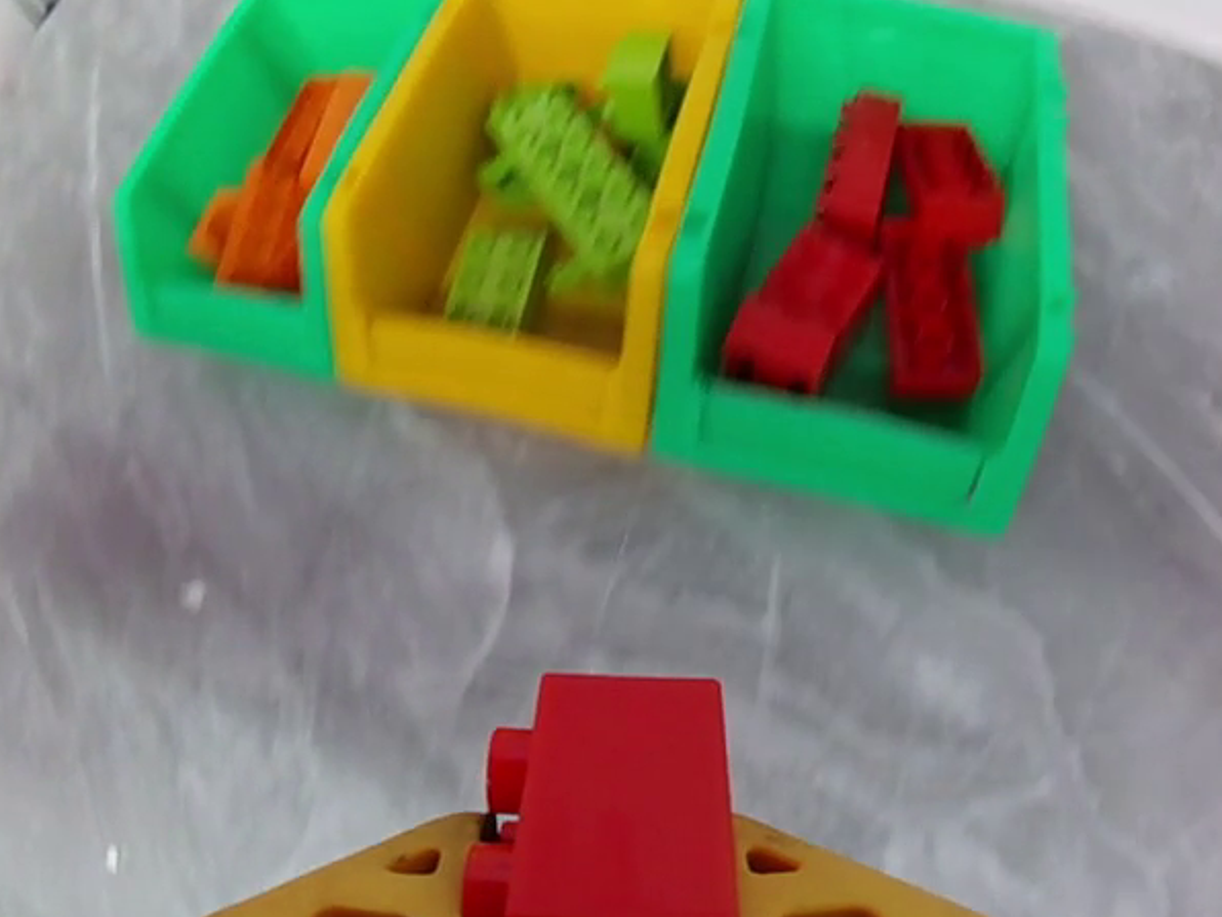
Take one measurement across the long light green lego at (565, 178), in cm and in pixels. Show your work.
Real span ≈ 3.5 cm
Edge pixels: (537, 198), (611, 146)
Span in pixels = √((611 - 537)² + (198 - 146)²) = 90 px
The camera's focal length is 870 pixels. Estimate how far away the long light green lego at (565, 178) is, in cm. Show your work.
Depth = focal length · real span / span in pixels = 870 · 3.5 / 90 = 33.8 cm
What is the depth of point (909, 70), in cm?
29.7
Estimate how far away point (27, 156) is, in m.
0.48
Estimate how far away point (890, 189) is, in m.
0.31
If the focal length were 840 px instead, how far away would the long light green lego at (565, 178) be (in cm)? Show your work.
Depth = focal length · real span / span in pixels = 840 · 3.5 / 90 = 32.7 cm
